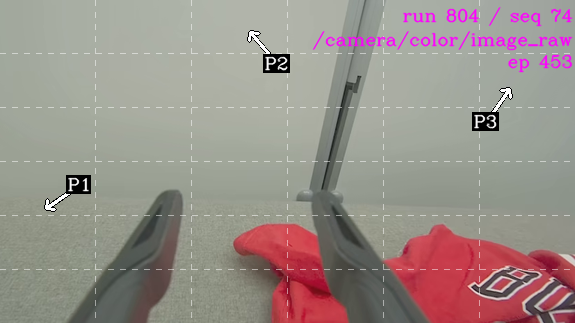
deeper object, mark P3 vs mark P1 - Mark P3
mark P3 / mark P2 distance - 22.3 in
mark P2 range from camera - 25.1 in
